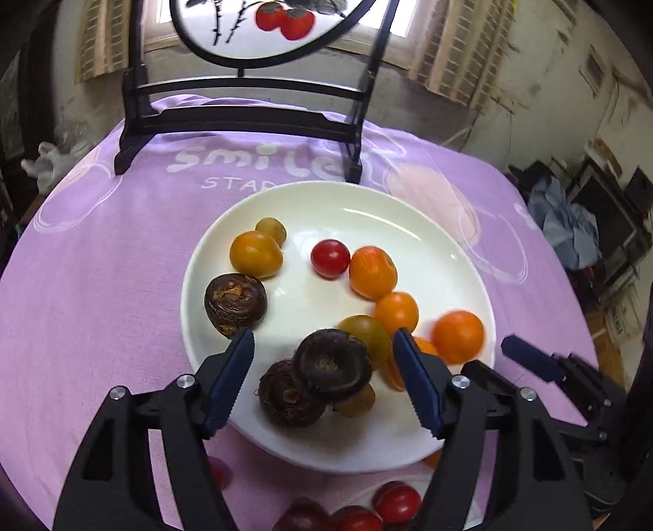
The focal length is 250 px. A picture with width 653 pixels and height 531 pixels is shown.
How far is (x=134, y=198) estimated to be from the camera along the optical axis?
0.218 metres

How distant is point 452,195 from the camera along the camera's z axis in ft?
1.119

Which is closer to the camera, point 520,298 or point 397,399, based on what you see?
point 397,399

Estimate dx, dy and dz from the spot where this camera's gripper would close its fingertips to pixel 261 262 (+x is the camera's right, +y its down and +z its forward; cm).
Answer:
(-4.4, -3.9, 4.7)

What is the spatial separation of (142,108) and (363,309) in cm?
42.4

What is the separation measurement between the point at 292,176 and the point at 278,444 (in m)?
0.271

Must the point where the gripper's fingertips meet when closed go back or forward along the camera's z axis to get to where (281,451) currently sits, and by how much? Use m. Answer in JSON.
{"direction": "back", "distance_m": 0.025}

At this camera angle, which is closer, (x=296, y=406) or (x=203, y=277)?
(x=296, y=406)

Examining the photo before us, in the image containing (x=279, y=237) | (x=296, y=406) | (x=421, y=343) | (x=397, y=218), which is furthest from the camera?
(x=397, y=218)

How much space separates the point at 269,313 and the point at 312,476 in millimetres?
124

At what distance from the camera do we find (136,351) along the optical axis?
0.141 metres

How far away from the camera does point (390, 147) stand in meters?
0.393

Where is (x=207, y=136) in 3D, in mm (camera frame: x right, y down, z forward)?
(-176, -201, 314)

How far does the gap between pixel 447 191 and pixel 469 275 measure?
18.4 cm

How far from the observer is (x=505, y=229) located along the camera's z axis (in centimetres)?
33.2

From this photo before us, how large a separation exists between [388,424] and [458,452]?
0.118 m

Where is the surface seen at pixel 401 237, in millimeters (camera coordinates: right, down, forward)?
(82, -33, 253)

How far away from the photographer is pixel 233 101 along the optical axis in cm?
36.9

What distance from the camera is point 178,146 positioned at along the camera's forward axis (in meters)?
0.299

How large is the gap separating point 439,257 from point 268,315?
177 millimetres

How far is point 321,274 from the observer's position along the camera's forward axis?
20.4cm

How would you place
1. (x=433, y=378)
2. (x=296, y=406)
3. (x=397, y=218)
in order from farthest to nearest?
(x=397, y=218) → (x=296, y=406) → (x=433, y=378)

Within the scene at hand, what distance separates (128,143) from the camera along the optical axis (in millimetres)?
252

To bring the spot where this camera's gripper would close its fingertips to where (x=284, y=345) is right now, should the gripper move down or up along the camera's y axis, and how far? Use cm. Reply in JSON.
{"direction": "down", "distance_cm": 2.0}

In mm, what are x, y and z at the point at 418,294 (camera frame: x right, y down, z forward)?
(89, 24, 222)

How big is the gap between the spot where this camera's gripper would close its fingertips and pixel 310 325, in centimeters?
5.6

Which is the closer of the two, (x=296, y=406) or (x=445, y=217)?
(x=296, y=406)
